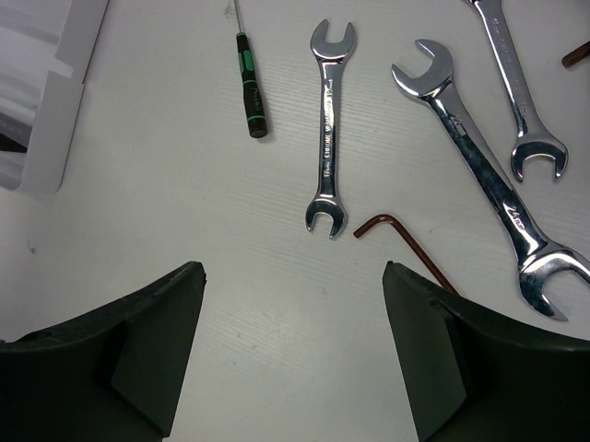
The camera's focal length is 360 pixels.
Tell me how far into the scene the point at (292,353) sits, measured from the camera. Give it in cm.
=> Estimated at 31.3 centimeters.
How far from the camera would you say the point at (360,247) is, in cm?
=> Around 29.4 centimeters.
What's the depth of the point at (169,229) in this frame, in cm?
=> That's 36.0 centimeters.
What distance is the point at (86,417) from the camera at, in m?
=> Its depth is about 0.068 meters.
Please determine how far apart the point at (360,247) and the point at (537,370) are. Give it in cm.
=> Just about 24.1 centimeters.
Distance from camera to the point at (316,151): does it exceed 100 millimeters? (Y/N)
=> Y
